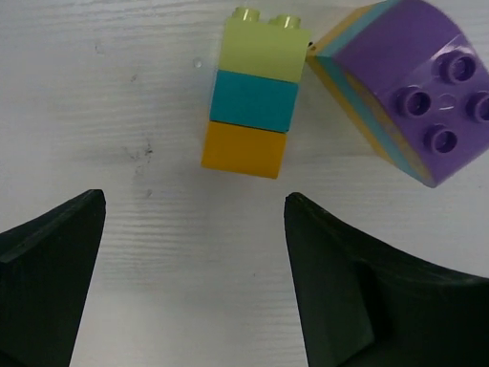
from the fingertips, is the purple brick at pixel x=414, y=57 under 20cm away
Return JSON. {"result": true}
